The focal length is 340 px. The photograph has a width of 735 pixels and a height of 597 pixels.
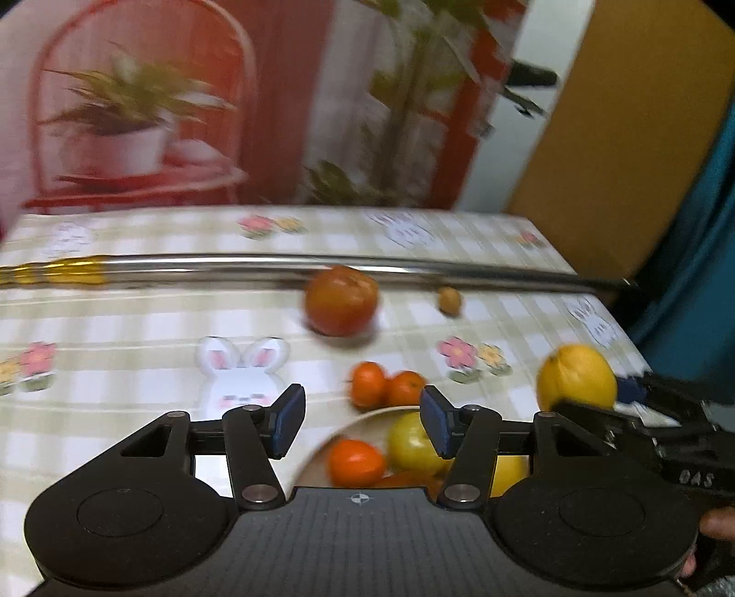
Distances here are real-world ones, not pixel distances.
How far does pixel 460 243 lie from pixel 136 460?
475mm

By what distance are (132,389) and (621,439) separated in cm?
32.1

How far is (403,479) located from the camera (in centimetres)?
18.4

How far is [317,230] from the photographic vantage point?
1.370 feet

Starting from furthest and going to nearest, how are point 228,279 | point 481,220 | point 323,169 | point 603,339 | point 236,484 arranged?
point 323,169 > point 481,220 > point 603,339 > point 228,279 > point 236,484

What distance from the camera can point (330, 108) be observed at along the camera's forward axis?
0.528 meters

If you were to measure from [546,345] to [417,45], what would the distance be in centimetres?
53.7

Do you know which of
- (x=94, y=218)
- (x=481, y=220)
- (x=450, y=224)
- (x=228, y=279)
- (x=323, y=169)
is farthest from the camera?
(x=323, y=169)

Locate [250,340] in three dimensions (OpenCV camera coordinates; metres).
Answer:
(-0.094, 0.025, 0.283)

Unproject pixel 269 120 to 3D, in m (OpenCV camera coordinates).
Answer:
(-0.155, -0.326, 0.510)

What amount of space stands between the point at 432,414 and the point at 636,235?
650 millimetres

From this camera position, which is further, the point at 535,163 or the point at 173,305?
the point at 535,163

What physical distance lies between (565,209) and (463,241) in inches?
10.97

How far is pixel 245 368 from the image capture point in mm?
262

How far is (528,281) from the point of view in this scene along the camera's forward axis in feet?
1.365

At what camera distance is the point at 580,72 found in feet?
1.324

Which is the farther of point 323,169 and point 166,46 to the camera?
point 323,169

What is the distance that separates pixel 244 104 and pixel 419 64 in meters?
0.319

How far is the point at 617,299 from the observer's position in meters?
0.575

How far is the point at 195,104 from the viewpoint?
434 mm

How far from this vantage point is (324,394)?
0.264m

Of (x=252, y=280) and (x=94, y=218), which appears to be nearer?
(x=252, y=280)

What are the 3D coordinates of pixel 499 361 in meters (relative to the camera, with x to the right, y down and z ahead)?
(0.142, 0.052, 0.328)
